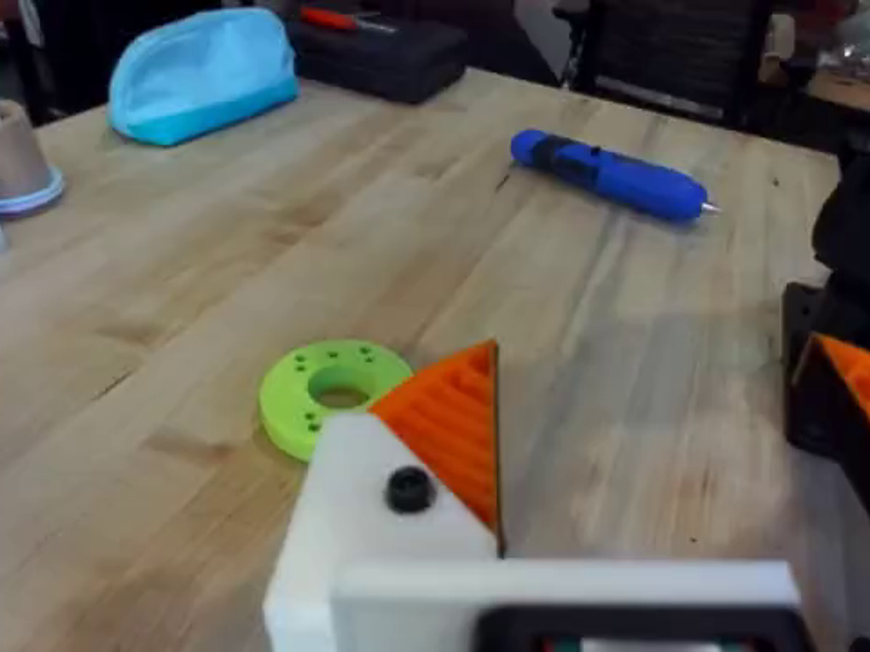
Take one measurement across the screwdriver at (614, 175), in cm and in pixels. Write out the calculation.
Physical size ~ 4.1 cm
Edge pixels: (607, 196), (622, 155)
Apparent size = sqrt((622 - 607)**2 + (196 - 155)**2) = 44 px
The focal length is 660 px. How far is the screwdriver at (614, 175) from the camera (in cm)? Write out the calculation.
Distance = focal length * physical size / apparent size = 660 * 4.1 / 44 = 61.5 cm
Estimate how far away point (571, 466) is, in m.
0.376
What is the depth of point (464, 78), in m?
0.909
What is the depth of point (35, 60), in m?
2.339
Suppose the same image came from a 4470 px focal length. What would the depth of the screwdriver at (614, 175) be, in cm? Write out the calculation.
Distance = focal length * physical size / apparent size = 4470 * 4.1 / 44 = 416.5 cm
